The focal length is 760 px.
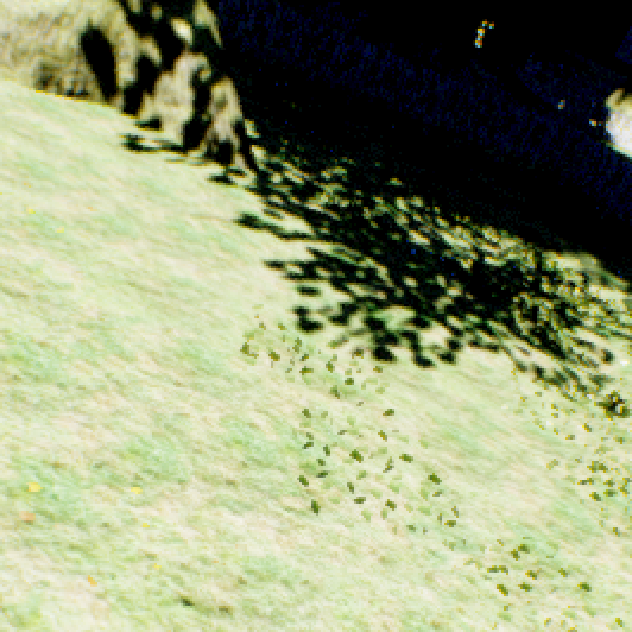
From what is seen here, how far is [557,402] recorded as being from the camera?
932 centimetres

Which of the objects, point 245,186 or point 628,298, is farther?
point 628,298

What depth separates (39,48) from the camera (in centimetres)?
1138

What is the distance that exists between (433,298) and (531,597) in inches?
239

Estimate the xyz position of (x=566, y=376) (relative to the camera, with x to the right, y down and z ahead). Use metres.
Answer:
(3.40, 0.87, 10.43)

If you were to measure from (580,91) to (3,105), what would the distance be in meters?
51.5

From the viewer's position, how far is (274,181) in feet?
41.5

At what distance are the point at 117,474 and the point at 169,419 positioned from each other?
87cm

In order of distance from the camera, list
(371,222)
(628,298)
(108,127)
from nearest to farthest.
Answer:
1. (108,127)
2. (371,222)
3. (628,298)

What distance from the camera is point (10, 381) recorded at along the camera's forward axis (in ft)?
18.1

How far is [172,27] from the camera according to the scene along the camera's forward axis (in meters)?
12.0

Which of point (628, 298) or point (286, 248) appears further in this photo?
point (628, 298)

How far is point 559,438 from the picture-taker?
8.55m

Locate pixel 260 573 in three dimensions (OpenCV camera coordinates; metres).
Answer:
(-0.36, 1.67, 4.70)

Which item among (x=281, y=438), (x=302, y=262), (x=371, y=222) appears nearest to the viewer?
(x=281, y=438)

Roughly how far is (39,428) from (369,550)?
2.48 meters

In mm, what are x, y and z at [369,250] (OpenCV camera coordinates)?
(787, -864, 11735)

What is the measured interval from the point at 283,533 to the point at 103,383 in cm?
191

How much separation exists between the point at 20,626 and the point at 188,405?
2.64m

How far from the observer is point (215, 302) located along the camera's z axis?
798 centimetres

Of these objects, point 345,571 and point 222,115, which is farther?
point 222,115

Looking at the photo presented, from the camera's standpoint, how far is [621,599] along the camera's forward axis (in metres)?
6.02

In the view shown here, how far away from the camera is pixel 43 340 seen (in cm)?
616
